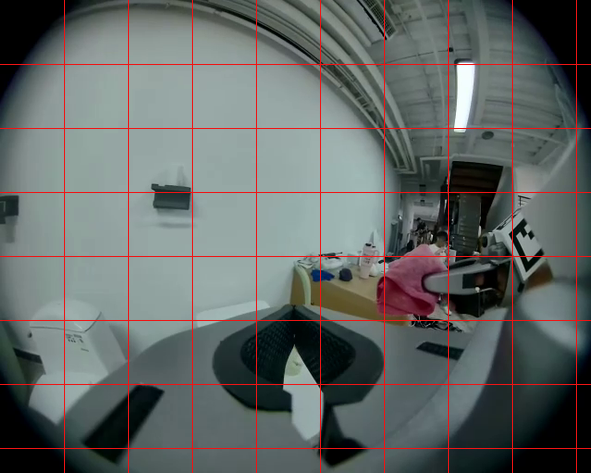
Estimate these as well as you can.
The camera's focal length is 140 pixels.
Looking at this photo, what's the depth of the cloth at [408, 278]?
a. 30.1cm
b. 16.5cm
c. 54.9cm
b
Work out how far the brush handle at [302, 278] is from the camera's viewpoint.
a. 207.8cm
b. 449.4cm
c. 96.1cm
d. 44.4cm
c
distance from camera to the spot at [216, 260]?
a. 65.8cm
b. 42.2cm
a
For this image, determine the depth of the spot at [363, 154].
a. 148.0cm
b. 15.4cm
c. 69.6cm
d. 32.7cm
a
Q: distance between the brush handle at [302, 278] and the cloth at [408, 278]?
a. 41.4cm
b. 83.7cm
b
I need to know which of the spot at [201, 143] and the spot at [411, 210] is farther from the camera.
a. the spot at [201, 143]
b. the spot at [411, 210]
b
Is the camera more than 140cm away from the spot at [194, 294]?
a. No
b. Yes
a
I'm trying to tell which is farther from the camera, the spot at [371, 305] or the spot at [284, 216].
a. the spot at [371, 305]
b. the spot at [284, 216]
b
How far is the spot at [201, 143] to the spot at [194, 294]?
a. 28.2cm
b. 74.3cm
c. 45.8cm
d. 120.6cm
b
